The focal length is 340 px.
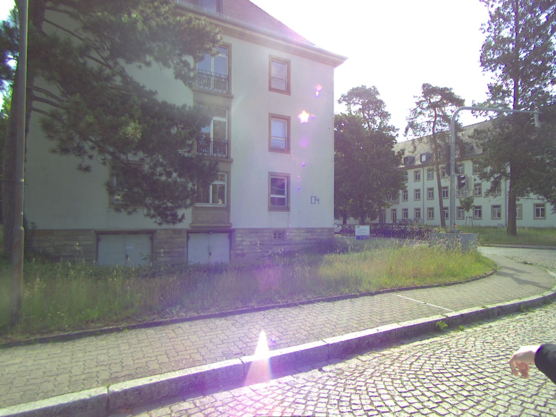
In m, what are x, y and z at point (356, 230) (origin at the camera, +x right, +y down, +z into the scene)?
(5.56, 1.51, 23.86)

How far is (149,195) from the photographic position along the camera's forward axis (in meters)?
10.3

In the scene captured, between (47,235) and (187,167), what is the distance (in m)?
7.60

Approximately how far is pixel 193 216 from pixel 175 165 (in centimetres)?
625

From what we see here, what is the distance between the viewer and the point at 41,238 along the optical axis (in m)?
15.3

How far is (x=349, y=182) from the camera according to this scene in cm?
3458

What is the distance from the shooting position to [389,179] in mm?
37714

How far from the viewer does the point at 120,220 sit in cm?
1675

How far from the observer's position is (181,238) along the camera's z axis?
18.1 meters

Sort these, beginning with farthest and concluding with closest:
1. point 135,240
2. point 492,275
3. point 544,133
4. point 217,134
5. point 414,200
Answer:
point 414,200 > point 544,133 > point 217,134 > point 135,240 > point 492,275

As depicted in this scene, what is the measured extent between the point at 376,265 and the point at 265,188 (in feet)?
41.7

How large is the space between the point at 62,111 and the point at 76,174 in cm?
1005

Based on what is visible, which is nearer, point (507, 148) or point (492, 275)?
point (492, 275)

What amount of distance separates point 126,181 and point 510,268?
39.1ft

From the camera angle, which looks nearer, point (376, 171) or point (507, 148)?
point (507, 148)

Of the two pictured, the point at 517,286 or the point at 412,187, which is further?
the point at 412,187

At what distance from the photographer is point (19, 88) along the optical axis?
448cm

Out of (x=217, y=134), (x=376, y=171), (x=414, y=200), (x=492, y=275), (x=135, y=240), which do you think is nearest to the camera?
(x=492, y=275)

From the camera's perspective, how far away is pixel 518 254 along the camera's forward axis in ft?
50.5

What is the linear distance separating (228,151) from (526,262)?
14.8 m

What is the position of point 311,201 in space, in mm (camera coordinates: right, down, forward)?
(2168, -433, 22038)

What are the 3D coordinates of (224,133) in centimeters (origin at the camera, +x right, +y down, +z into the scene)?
(-299, -408, 1949)

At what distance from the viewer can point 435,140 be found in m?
50.8
